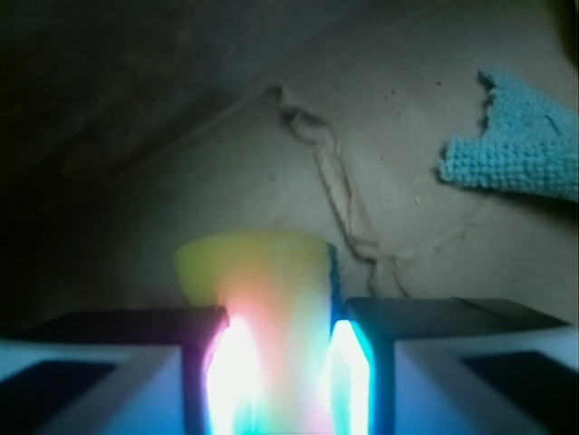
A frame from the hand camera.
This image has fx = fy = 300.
1. Where along the depth axis is the surface at (517,290), counting from the camera? Write numbers in words.
three inches
2. Distance of the surface at (91,197) from the lens? Write numbers in words.
three inches
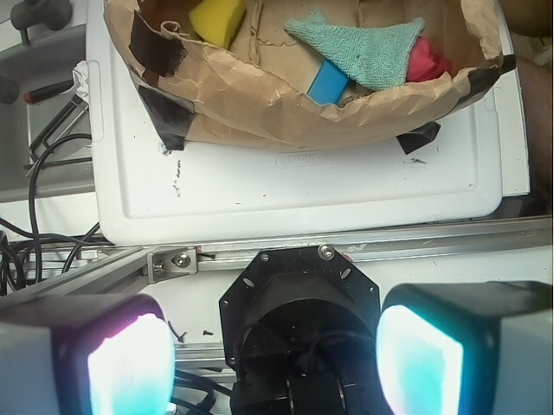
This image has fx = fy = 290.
3. Where along the depth axis is the surface at (442,261), counting from the camera? Write numbers in words.
eleven inches
4. Distance of the surface at (250,159) from the lens? Write numbers in words.
twelve inches
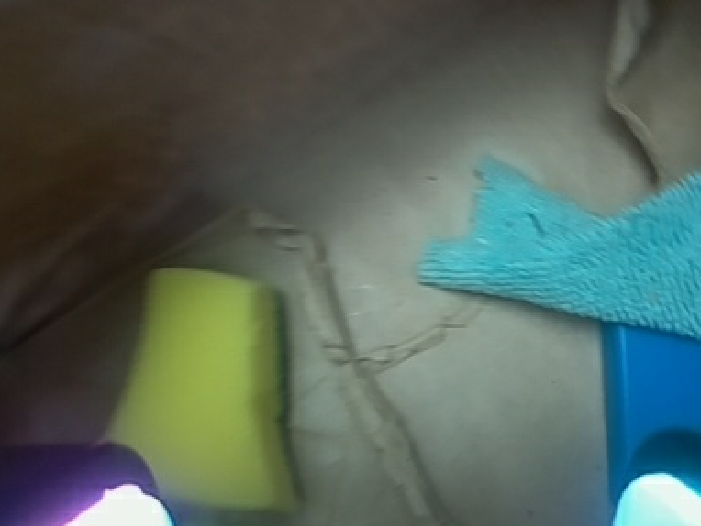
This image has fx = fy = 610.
5. Where along the depth axis is the surface at (679,175), counting from the camera? Write numbers in words.
six inches
6. Distance of the surface at (646,154) from the lens? Write numbers in words.
six inches
